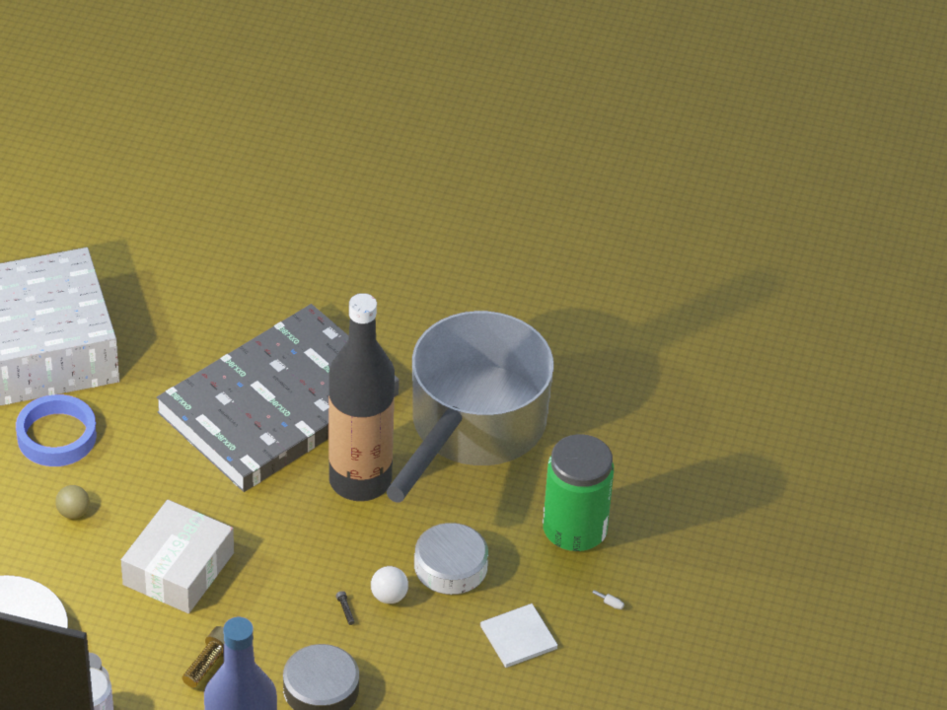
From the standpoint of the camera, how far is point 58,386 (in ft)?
11.826

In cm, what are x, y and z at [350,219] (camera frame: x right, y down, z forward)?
(-16.0, -17.6, 384.2)

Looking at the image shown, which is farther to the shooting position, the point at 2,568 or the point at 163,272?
the point at 163,272

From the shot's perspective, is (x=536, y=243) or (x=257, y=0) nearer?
(x=536, y=243)

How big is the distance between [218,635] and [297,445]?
304mm

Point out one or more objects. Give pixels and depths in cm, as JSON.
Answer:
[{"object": "bolt", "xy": [345, 606], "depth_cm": 339.6}, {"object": "book", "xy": [260, 398], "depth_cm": 358.5}]

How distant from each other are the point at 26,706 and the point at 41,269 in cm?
87.5

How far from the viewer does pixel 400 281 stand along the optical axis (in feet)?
12.365

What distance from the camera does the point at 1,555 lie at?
3441mm

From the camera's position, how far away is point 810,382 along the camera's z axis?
12.062 feet

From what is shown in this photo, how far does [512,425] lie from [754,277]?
0.459m

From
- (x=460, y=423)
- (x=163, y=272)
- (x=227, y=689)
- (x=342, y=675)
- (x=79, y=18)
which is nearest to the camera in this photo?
(x=227, y=689)

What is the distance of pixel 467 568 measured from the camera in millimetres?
3409

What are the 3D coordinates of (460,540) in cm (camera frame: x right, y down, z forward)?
(-1.5, 21.6, 343.6)

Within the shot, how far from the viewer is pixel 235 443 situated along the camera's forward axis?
353.5cm

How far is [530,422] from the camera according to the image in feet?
11.609

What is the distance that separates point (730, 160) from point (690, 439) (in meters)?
0.505

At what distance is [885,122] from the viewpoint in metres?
4.008
